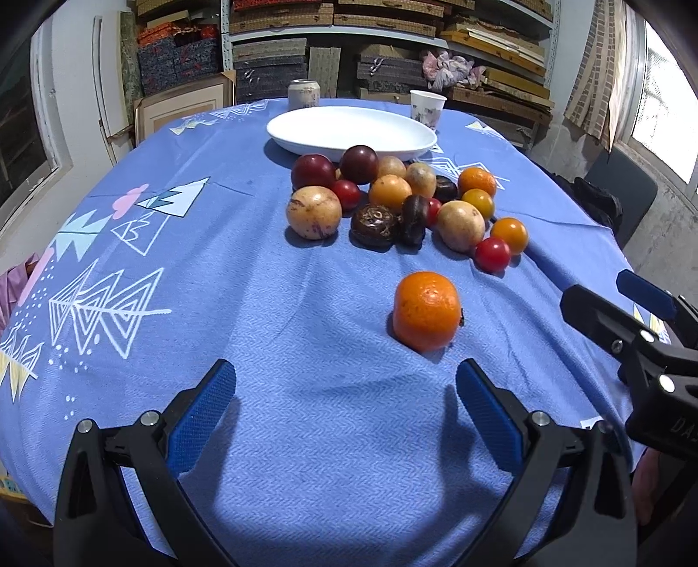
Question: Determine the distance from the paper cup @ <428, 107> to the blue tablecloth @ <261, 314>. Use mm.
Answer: ~480 millimeters.

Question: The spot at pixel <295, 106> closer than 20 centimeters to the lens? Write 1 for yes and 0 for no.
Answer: 0

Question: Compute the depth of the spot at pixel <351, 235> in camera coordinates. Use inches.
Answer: ~9.0 inches.

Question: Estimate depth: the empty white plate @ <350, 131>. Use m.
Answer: ~0.409 meters.

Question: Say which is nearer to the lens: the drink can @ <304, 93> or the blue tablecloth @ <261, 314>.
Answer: The blue tablecloth.

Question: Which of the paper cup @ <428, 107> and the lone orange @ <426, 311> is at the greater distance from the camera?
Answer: The paper cup.

